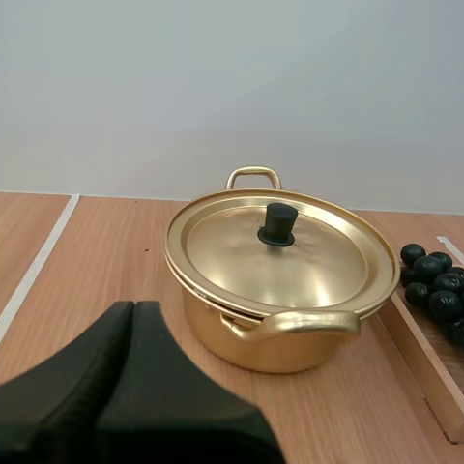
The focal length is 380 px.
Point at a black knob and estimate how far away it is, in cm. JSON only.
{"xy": [275, 232], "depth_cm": 27.3}
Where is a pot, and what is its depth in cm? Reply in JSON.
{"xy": [280, 270], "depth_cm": 25.4}
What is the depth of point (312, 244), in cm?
28.1
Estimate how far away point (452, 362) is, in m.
0.273
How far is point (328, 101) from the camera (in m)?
0.427
